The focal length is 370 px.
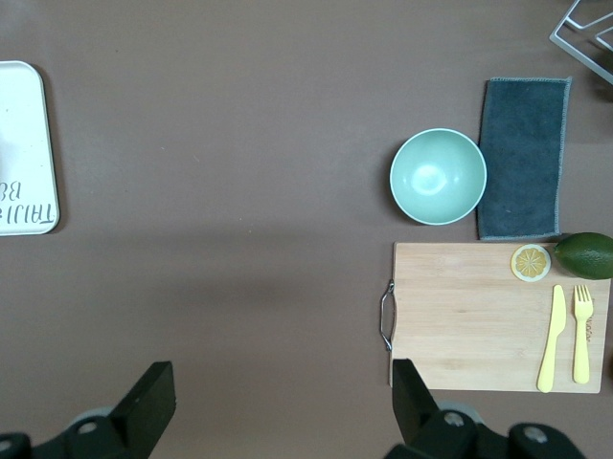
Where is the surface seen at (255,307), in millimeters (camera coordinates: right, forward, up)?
(-86, 599, -124)

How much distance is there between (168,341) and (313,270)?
0.889 feet

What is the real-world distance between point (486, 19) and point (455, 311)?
0.439 meters

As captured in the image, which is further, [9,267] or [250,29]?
[9,267]

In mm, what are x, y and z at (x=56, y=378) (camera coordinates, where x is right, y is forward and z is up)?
(-431, 626, -252)

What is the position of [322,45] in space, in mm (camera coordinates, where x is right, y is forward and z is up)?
(20, 550, 277)

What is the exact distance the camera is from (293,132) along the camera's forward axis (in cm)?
56.6

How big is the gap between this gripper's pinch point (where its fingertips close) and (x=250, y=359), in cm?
47.8

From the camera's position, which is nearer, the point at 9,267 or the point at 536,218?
the point at 536,218

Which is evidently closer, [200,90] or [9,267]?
[200,90]

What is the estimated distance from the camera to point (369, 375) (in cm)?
60.3

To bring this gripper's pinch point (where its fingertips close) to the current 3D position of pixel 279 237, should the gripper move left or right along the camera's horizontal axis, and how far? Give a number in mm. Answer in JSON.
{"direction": "left", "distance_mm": 36}

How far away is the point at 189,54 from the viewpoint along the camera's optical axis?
559 mm

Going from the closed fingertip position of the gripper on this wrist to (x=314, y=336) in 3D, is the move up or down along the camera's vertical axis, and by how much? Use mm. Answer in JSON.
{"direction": "down", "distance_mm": 111}

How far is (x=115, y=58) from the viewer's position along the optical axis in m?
0.564

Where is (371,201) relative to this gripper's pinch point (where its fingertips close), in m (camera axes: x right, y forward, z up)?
(0.107, 0.410, 0.106)

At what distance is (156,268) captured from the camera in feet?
1.961

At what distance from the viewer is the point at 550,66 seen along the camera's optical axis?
543 mm

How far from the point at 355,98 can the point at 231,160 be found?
21.2cm

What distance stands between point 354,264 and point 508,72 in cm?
36.8

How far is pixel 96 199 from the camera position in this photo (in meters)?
0.589

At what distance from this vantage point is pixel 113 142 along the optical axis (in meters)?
0.578

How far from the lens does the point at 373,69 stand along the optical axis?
21.71 inches

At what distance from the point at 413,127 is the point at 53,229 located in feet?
1.953

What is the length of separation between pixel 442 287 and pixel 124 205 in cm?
51.7
